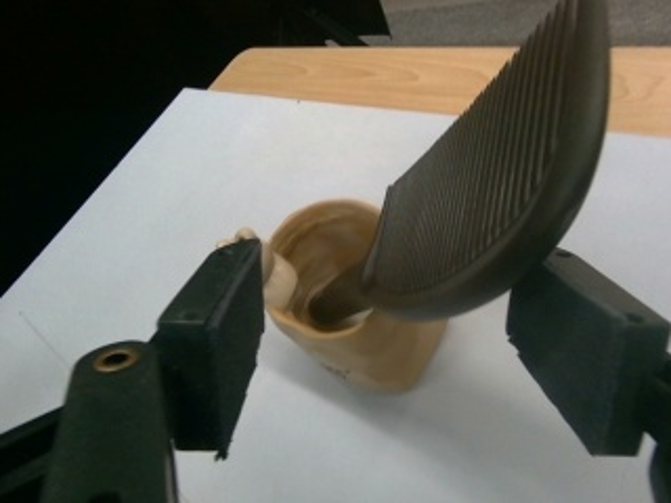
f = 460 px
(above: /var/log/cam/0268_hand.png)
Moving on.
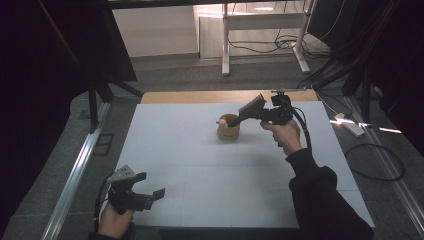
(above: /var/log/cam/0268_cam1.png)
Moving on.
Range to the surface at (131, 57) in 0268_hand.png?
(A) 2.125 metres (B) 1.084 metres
(B)
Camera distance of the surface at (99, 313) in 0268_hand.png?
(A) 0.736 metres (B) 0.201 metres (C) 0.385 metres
(C)
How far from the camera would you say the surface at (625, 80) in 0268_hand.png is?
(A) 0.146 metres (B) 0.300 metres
(B)
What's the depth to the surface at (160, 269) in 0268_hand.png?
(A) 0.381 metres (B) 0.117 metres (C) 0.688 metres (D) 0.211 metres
(A)
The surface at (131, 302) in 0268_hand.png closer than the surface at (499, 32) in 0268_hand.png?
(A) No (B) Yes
(B)
